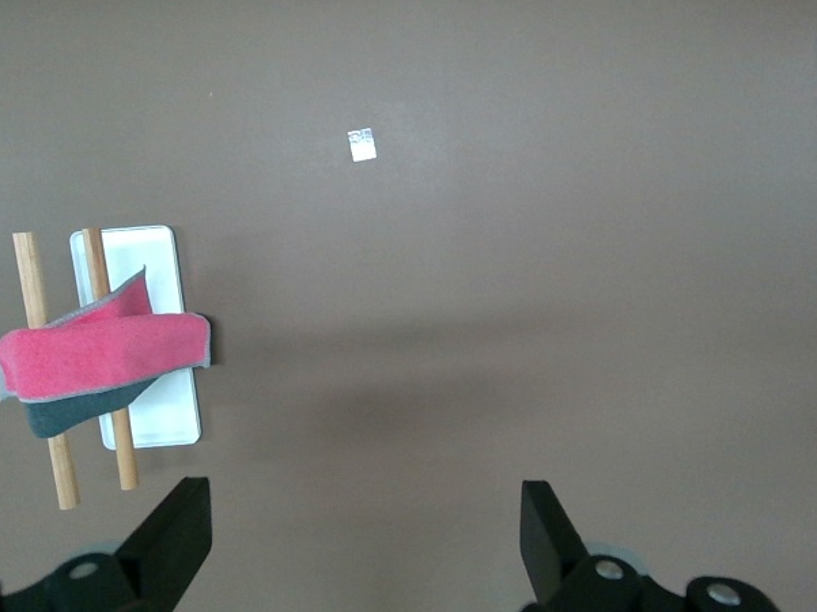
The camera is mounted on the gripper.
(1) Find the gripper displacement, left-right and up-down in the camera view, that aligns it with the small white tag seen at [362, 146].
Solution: 30 mm left, then 178 mm up.
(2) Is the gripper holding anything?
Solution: No, nothing is between its fingers.
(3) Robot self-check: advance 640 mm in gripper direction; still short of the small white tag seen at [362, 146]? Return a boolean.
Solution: False
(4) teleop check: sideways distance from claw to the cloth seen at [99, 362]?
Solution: 250 mm left.
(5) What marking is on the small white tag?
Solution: It has a dark speckled printed pattern along one end.
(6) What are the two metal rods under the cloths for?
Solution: The rods look wooden, not metal; their purpose isn't clear.
